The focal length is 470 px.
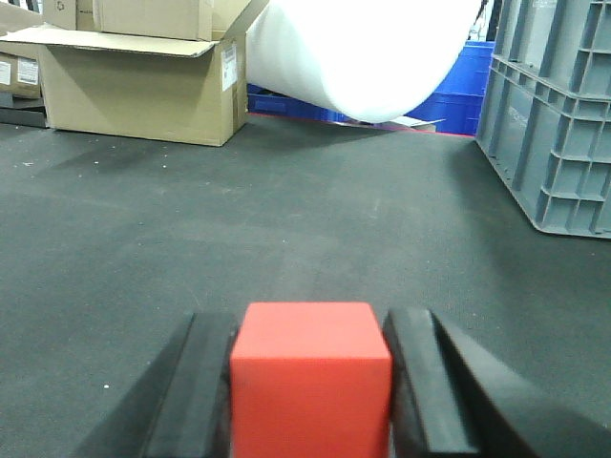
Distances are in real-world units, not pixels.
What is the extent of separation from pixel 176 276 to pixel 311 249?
0.21 m

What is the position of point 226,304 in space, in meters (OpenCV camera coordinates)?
(-0.099, 0.115, 0.591)

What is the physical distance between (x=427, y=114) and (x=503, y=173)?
2.202 ft

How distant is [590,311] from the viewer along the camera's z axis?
610mm

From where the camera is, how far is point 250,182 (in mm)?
961

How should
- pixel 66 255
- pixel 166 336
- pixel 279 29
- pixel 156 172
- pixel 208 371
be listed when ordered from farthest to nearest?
pixel 279 29 > pixel 156 172 > pixel 66 255 > pixel 166 336 > pixel 208 371

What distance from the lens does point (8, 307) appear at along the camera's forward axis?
57.0 cm

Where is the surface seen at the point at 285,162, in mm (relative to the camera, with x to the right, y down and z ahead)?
(-46, -115, 1082)

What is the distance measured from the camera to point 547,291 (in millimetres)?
650

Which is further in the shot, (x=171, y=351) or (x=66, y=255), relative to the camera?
(x=66, y=255)

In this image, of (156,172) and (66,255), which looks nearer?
(66,255)

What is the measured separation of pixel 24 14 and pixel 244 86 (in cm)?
62.8

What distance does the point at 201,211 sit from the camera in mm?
832

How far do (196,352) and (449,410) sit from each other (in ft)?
0.15

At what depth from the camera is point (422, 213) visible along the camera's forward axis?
34.06 inches

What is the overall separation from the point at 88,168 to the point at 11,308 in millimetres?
485

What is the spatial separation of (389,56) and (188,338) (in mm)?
1194

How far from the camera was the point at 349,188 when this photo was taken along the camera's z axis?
3.141 feet

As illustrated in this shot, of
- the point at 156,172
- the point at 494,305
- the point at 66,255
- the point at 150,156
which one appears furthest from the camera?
the point at 150,156

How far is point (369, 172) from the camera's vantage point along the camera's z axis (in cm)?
104.5

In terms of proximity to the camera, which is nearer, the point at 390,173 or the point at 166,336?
the point at 166,336

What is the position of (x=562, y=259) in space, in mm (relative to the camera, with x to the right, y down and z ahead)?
(391, 71, 730)

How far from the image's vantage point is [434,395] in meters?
0.08
